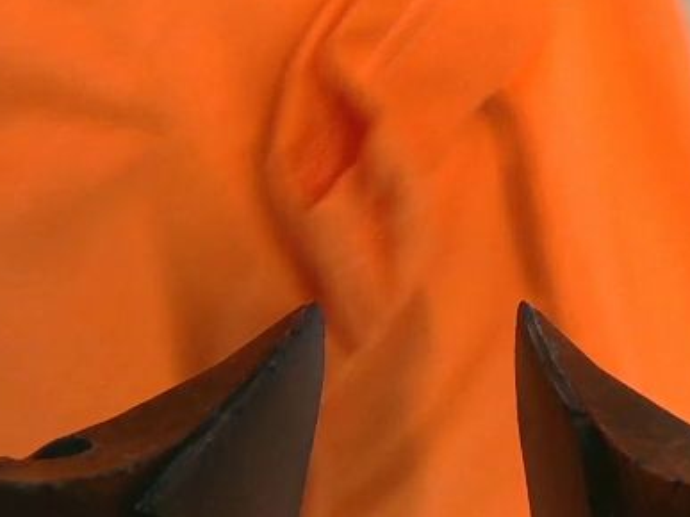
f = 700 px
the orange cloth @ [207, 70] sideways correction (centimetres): left: 4.4
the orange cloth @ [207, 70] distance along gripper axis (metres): 0.038
